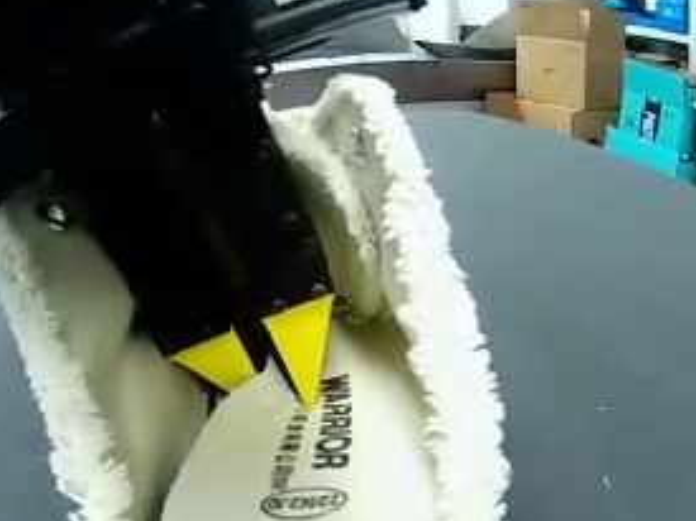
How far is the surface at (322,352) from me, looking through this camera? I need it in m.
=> 0.138 m.
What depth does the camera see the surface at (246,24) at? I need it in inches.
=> 4.1 in.
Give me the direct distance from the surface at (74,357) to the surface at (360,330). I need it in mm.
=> 77 mm.
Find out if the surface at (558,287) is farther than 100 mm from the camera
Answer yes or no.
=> Yes.
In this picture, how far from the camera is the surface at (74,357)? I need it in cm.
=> 9.5 cm.
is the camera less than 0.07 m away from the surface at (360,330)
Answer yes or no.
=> No.
